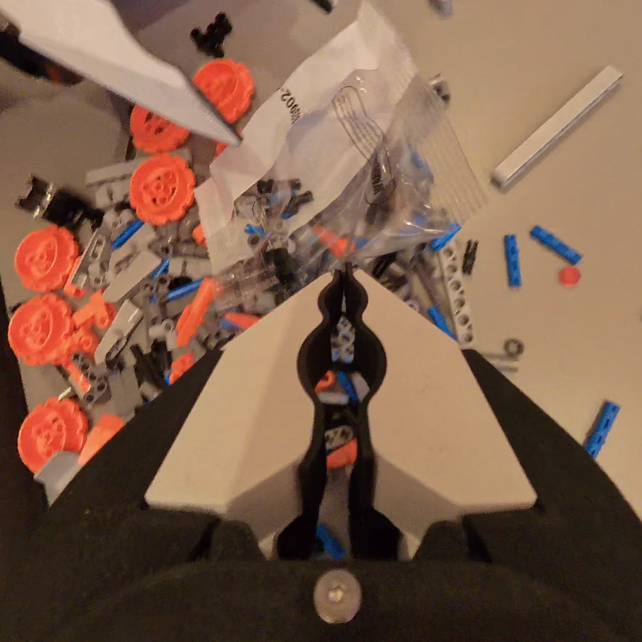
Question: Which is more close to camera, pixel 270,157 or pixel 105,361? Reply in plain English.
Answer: Checking pixel 270,157 against pixel 105,361, the one with less depth is pixel 270,157.

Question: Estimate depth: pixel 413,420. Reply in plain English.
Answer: From where the picture was taken, pixel 413,420 is about 77mm away.

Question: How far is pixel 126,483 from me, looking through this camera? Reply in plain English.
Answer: The depth of pixel 126,483 is 68mm.

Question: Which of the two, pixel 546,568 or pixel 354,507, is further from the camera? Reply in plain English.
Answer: Comparing how far pixel 546,568 and pixel 354,507 are from the camera, the farther is pixel 354,507.

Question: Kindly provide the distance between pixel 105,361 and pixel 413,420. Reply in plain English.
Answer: distance from pixel 105,361 to pixel 413,420 is roughly 194mm

